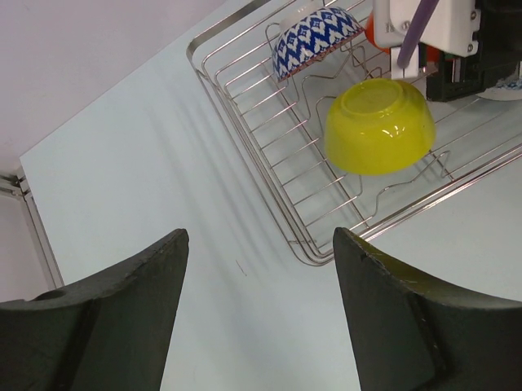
Q1. Determine how far the end effector tips are from the dish rack seen at 285,175. Reply in plain English.
A1. 27.6 cm away.

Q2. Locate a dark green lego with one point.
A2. There isn't a dark green lego in this view.

